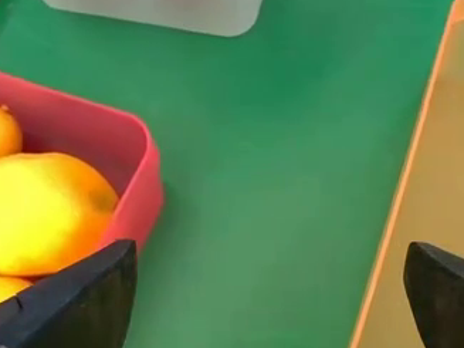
Q1. What's the straight-line gap from fingertip to the lemons?
A1. About 16.2 cm

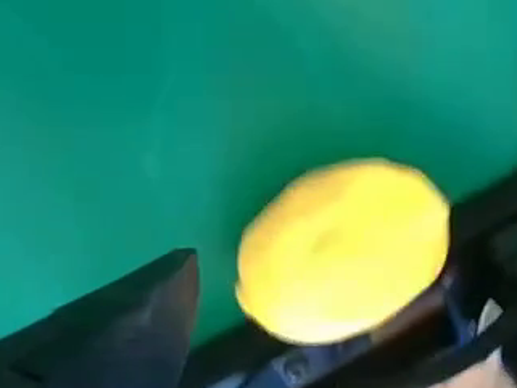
Q2. What's the straight-line gap from fingertip to the yellow lemon seen at (x=343, y=248)?
A2. About 2.4 cm

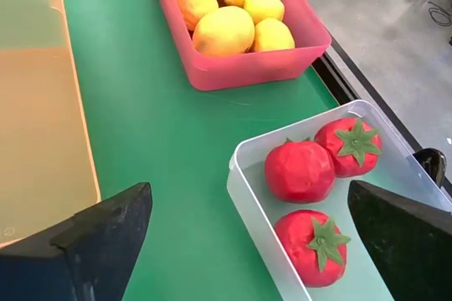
Q3. What's the straight-line gap from fingertip to the pink tray seen at (x=241, y=58)?
A3. About 22.8 cm

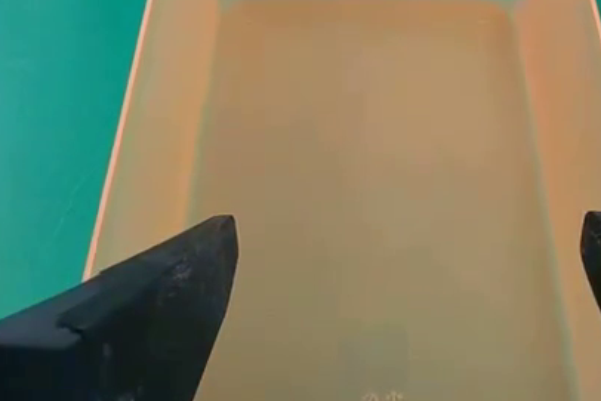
Q4. What's the straight-line gap from fingertip to the tan basket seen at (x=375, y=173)?
A4. About 13.1 cm

